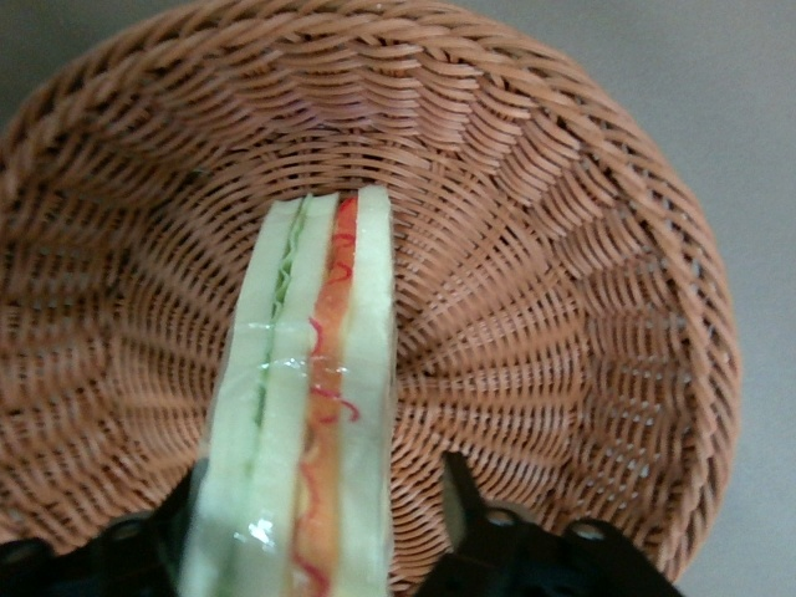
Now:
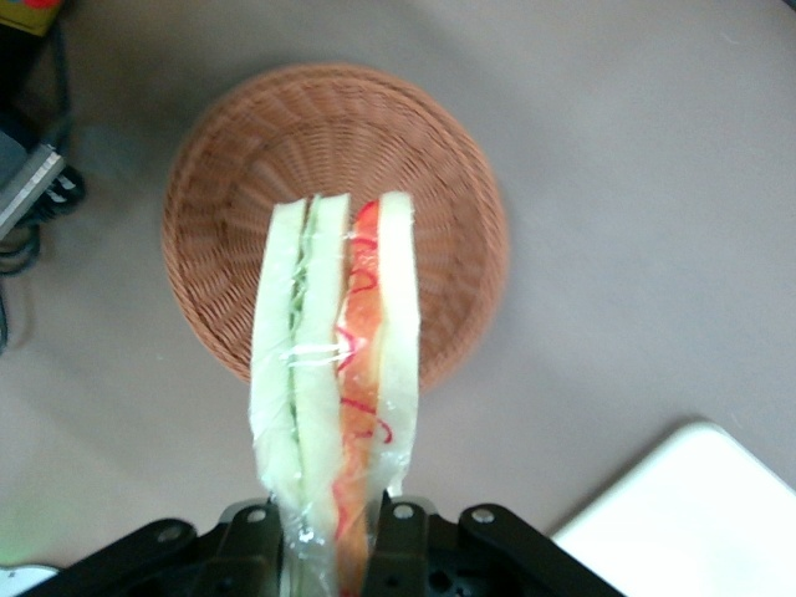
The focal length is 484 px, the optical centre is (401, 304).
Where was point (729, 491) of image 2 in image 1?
out of view
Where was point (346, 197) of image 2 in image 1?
moved
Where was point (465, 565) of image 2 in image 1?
on the gripper
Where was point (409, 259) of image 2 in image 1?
moved
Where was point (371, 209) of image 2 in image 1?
moved
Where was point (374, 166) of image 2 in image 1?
[428, 229]
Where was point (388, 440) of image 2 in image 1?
moved
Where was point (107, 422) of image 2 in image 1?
out of view
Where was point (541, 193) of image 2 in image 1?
[760, 301]
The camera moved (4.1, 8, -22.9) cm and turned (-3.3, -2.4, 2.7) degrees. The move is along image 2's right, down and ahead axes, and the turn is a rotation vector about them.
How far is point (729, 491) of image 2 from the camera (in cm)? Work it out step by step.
Match in image 1: out of view, so can't triangulate
Depth by eye ≈ 50.6 cm
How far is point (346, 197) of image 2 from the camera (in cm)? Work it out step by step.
Match in image 1: it moved, so can't triangulate
Depth by eye ≈ 17.5 cm
